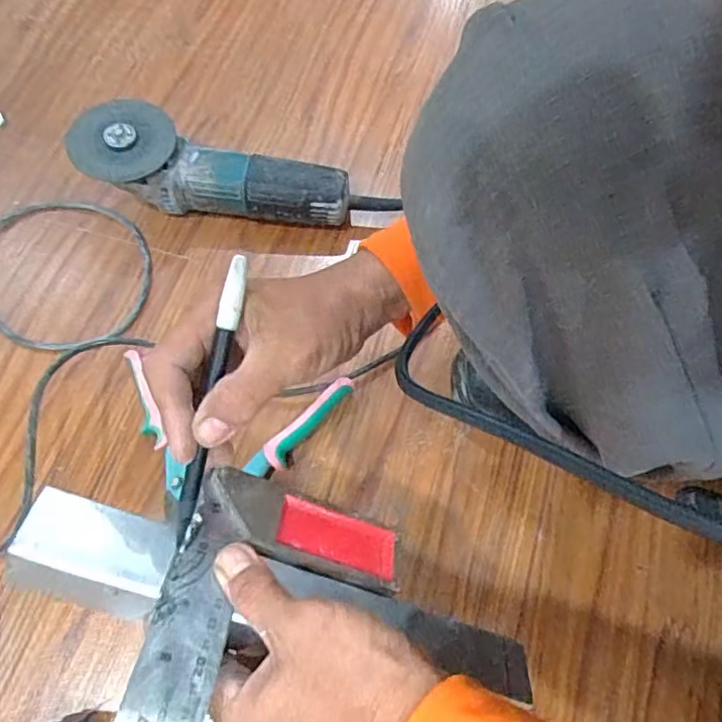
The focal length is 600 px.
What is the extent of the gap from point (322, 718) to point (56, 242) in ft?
1.783

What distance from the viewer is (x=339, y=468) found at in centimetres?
54.7

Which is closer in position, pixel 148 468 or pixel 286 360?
pixel 286 360

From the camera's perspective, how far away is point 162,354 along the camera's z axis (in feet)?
0.963

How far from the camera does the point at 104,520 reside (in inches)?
11.77

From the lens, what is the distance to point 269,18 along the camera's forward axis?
74.1cm

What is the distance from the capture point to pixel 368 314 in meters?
0.323

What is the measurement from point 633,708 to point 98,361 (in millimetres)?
556

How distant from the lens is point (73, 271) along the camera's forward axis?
61.3 cm

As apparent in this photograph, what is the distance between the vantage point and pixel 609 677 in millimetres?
477

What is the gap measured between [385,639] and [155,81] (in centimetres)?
67.7

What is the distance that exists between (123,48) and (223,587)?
0.654m

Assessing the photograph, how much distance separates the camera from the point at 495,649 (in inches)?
13.90

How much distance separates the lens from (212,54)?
72.3cm

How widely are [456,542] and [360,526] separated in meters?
0.193

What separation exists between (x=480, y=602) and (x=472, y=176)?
42.5cm

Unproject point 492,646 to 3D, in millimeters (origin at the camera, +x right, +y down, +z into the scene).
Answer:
(79, 170, 354)

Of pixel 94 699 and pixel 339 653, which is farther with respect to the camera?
pixel 94 699

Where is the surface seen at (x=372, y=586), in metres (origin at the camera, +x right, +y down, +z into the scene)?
(0.007, 0.128, 0.340)

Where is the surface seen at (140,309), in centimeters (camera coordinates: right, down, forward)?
(-21.4, -5.1, 59.2)

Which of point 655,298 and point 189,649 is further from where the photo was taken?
point 189,649

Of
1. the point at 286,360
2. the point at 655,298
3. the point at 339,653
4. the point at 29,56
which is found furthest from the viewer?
the point at 29,56

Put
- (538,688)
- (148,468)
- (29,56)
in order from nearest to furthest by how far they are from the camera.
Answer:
(538,688) → (148,468) → (29,56)
